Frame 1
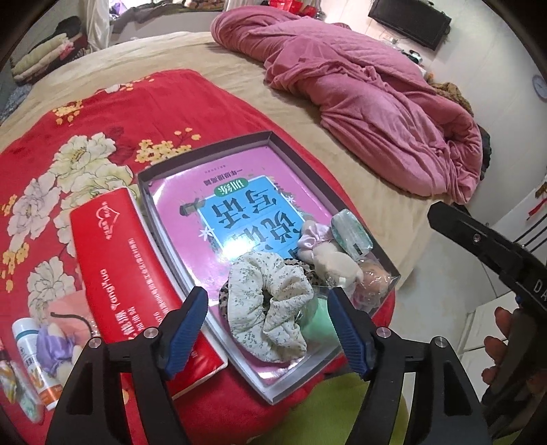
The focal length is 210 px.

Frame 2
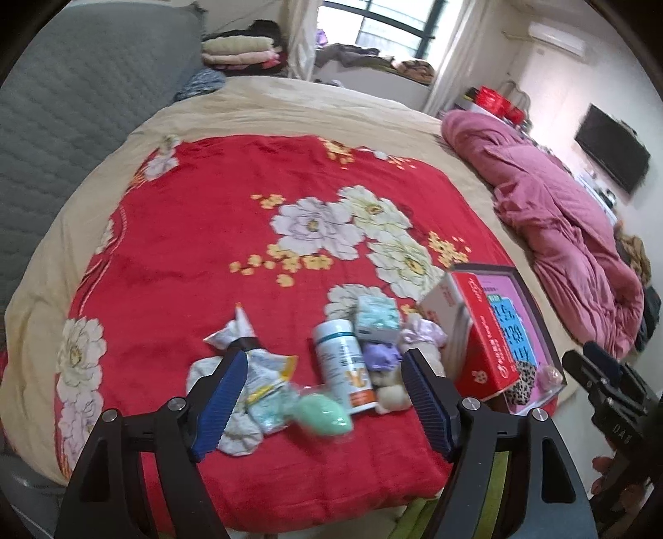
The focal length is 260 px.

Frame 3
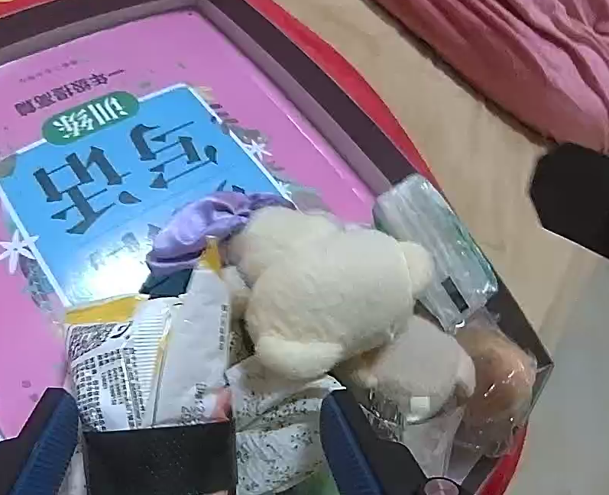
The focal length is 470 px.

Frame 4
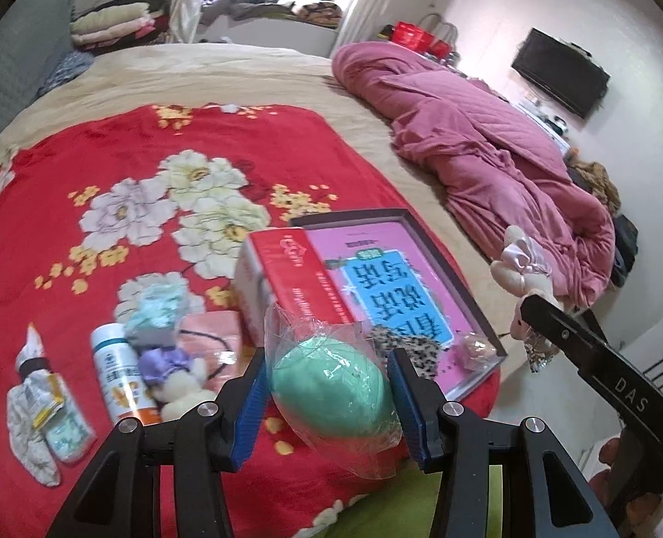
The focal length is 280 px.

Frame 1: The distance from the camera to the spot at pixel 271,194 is 290mm.
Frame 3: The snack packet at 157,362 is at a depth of 115mm.
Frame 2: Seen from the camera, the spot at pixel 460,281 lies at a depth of 317mm.
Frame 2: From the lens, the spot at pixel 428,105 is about 2303mm away.
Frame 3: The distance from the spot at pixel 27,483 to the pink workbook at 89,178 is 149mm.
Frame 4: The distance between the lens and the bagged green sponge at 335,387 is 94mm.
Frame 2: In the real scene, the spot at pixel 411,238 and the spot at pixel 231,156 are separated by 441mm, point to point.
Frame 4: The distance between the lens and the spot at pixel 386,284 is 392mm.
